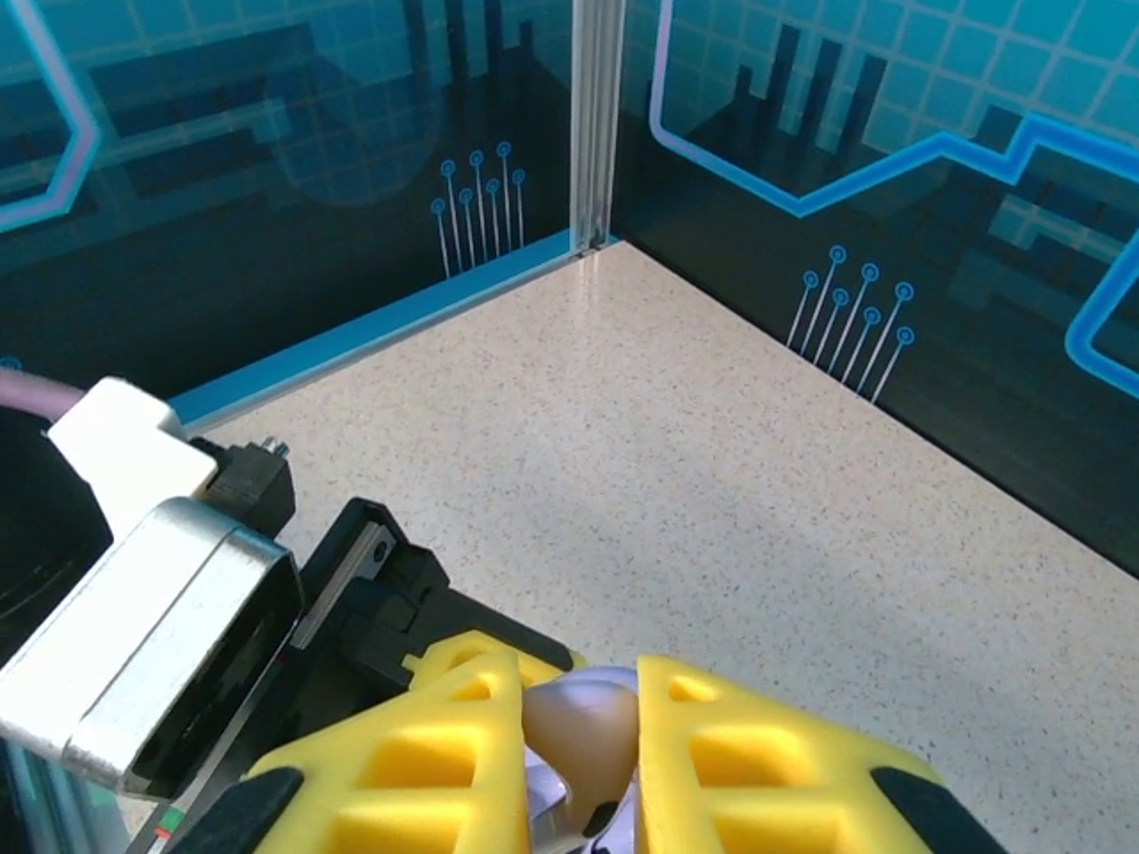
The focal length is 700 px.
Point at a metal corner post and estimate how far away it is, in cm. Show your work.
Location: (591, 125)
Endpoints: (572, 126), (617, 129)
Size in the image = √((617 - 572)² + (129 - 126)²) = 45 px
Real size ≈ 5.3 cm
Distance = focal length × real size / size in the image = 700 × 5.3 / 45 = 82.4 cm
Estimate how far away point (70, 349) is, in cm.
62.0
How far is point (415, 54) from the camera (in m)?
0.66
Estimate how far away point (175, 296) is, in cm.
65.2
